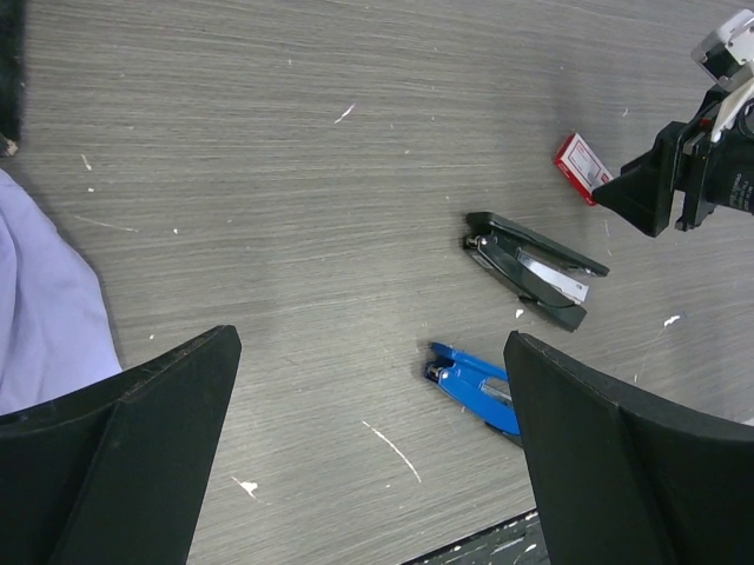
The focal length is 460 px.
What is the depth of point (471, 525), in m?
0.413
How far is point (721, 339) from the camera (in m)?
0.585
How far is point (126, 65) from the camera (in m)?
0.303
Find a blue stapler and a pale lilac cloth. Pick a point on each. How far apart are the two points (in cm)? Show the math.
Blue stapler: at (471, 383), depth ≈ 38.4 cm
Pale lilac cloth: at (47, 318), depth ≈ 26.8 cm
Offset across the image ≈ 27.9 cm
Depth offset = 38.4 - 26.8 = 11.6 cm
Distance = sqrt(offset across the image^2 + depth offset^2) = sqrt(27.9^2 + 11.6^2) = 30.2 cm
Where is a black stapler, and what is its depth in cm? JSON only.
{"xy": [536, 268], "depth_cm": 42.0}
